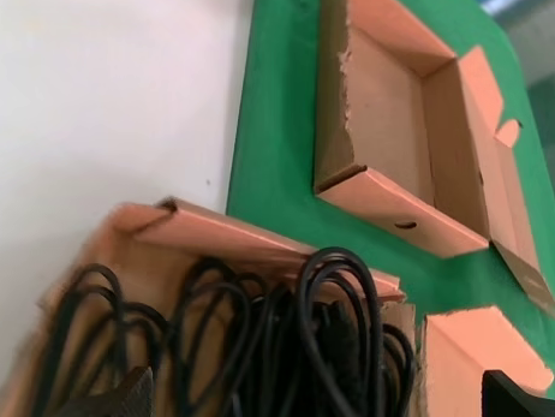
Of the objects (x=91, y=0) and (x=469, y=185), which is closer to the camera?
(x=91, y=0)

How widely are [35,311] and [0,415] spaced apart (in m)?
0.045

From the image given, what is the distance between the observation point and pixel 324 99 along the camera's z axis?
40.1 cm

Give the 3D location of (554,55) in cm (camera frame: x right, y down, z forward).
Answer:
(274.7, -151.4, 443.8)

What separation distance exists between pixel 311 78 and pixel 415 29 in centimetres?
16.7

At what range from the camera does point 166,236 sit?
0.263m

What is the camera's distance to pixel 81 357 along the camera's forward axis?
0.224 m

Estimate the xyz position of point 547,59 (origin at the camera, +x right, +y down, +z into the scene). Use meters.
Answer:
(2.572, -1.421, 4.274)

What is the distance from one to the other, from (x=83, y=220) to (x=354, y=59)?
33.6 cm

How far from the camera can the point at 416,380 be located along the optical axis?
1.080 feet

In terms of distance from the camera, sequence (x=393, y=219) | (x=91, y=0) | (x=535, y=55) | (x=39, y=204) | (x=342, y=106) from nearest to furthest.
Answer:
(x=39, y=204) → (x=91, y=0) → (x=342, y=106) → (x=393, y=219) → (x=535, y=55)

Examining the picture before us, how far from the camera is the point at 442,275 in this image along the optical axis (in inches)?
17.75

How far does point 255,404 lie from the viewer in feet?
0.827

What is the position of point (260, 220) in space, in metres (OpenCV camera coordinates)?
(-0.012, 0.008, 0.334)

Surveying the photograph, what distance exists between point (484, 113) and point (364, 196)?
0.351 m

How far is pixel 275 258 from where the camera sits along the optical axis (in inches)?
11.28

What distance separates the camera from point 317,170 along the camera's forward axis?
378 mm

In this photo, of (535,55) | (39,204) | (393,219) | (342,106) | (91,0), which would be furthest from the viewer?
(535,55)

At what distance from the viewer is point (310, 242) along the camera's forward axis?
357mm

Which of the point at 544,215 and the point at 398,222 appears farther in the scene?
the point at 544,215

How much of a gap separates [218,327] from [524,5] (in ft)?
17.995

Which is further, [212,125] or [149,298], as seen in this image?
[212,125]
